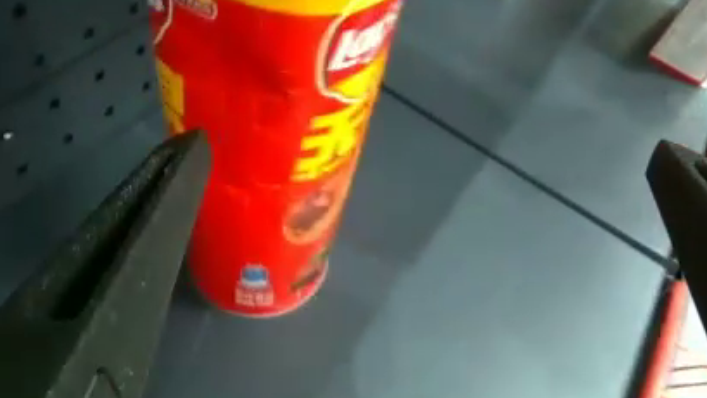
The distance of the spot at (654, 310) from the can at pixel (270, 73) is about 0.258 meters.
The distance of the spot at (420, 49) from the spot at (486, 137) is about 0.085 meters.
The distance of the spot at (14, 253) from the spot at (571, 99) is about 0.343 meters.
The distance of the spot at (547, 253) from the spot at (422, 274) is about 0.075 meters.
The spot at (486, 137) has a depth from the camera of 0.353 meters.
